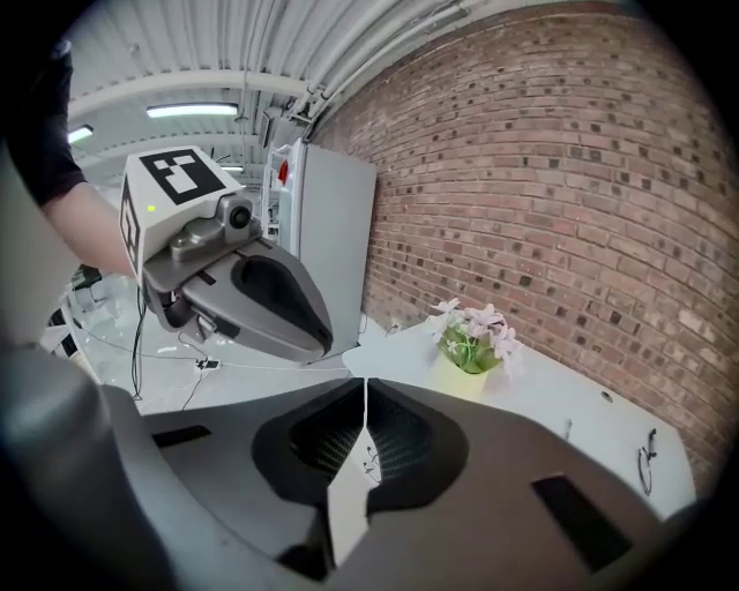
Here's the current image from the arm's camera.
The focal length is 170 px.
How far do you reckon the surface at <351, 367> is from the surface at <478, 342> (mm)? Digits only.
297
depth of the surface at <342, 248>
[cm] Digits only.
115.6
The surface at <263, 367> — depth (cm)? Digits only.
119.3
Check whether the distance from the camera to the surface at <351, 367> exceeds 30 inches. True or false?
False
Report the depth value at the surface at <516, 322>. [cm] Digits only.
59.9
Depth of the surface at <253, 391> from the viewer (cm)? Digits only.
97.9
